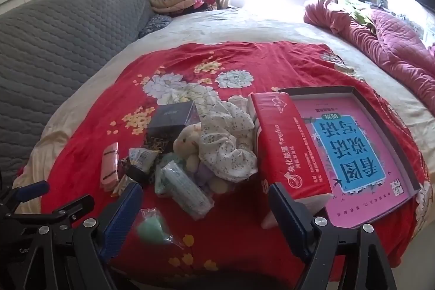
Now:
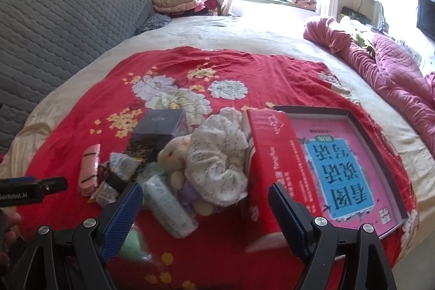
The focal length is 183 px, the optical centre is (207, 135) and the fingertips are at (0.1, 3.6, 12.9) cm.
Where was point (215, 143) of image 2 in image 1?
[223, 126]
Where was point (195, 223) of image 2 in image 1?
[212, 201]
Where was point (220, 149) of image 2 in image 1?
[228, 131]
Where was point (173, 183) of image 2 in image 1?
[189, 166]
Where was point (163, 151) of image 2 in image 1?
[177, 140]
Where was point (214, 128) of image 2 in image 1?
[222, 112]
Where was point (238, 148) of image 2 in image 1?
[245, 128]
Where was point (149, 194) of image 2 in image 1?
[168, 179]
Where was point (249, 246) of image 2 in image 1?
[264, 220]
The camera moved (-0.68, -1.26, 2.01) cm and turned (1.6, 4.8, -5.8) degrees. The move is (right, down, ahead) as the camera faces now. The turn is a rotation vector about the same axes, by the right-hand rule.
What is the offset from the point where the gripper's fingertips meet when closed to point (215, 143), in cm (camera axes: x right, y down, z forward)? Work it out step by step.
Same point in image 1: (223, 126)
Lens distortion: small
Without the rotation = (223, 126) rotated by (-1.6, -4.8, 5.8) degrees = (208, 132)
Disparity in y = 132 − 143 = -11 px
Pixels from centre = 132 − 135 = -3 px
Depth = (focal length × move down − pixels from centre × move ahead) ÷ disparity = (183 × (-1.26) − (-3) × 2.01) ÷ (-11) = (-230.58 − (-6.03)) ÷ (-11) = -224.55 ÷ (-11) = 20.4 cm
Right of the camera = (x − centre x) × depth ÷ focal length = (215 − 207) × 20.4 ÷ 183 = 0.9 cm
Down from the camera = (y − centre y) × depth ÷ focal length = (143 − 135) × 20.4 ÷ 183 = 0.9 cm
Offset = (right, down, depth) − fingertips = (0.9, 0.9, 20.4) − (0.1, 3.6, 12.9) = (0.8, -2.7, 7.5) cm
Between the fingers? no
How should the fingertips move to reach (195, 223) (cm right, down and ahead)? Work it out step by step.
Same point in image 1: (212, 201)
Lens distortion: too large to triangulate
Depth ≈ 18.2 cm
Right of the camera ≈ -1.2 cm
Down from the camera ≈ 9.6 cm
Offset = (right, down, depth) − fingertips = (-1.2, 9.6, 18.2) − (0.1, 3.6, 12.9) = (-1.3, 6.0, 5.3) cm
Between the fingers? no
